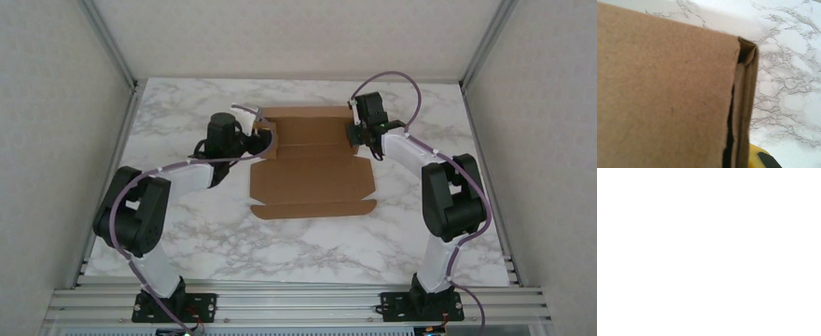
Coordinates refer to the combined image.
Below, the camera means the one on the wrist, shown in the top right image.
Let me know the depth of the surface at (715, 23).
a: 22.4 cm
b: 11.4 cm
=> a
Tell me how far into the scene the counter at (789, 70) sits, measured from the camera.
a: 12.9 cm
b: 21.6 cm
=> b
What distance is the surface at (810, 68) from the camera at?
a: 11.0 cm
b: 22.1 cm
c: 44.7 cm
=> b
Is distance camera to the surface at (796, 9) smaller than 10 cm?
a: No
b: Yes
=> a
